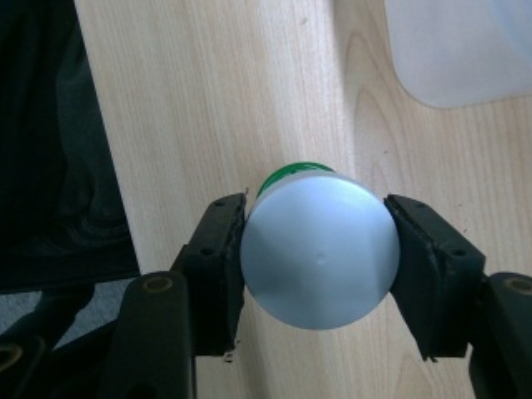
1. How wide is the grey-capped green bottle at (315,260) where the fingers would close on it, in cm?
3.9 cm
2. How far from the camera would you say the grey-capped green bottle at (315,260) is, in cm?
8.7 cm
